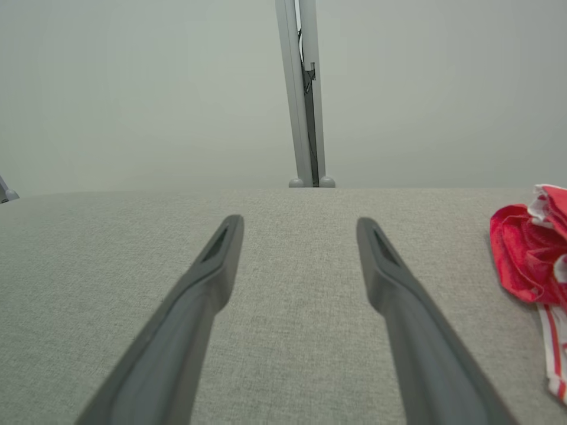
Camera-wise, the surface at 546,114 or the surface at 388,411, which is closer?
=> surface at 388,411
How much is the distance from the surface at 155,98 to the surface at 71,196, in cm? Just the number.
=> 30.3
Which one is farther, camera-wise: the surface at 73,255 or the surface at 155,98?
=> surface at 155,98
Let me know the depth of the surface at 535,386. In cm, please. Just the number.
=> 14.7
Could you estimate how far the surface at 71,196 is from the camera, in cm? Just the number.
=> 52.9
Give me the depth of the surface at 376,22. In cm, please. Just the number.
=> 51.4
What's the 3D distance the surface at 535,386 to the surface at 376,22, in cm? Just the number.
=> 58.2
